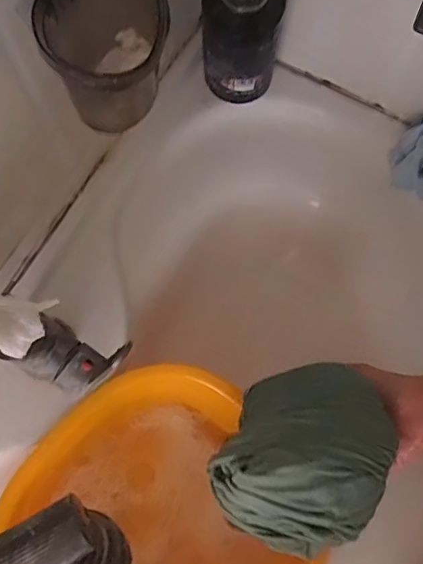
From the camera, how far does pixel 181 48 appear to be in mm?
596

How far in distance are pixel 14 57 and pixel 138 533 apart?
449mm

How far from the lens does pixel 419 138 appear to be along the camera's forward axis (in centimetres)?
55.6

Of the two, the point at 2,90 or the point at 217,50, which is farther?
the point at 217,50

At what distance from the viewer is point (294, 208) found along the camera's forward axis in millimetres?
655

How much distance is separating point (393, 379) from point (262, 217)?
288 mm

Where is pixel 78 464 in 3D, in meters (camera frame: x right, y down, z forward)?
(-0.139, 0.191, 0.564)

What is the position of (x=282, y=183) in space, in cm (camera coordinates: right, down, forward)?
(8.6, -12.1, 64.4)

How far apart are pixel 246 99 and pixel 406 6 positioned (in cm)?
19.3

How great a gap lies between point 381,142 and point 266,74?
5.79 inches

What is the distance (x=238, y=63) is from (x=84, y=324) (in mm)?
387

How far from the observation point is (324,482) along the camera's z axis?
15.28 inches

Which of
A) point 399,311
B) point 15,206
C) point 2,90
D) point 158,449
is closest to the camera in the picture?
point 2,90

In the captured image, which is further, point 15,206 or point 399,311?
point 399,311

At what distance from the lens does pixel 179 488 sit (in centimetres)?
56.6

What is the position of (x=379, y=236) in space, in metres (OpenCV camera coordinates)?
(0.201, -0.055, 0.628)

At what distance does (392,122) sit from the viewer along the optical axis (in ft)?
1.950

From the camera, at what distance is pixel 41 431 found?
511 mm

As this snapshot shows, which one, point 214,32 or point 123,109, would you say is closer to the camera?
point 123,109

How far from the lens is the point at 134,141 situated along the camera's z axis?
0.678 meters

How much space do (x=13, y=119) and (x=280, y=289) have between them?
41.7 cm

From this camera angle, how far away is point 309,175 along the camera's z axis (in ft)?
2.051

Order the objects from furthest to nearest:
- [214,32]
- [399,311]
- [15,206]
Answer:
[399,311] > [214,32] > [15,206]
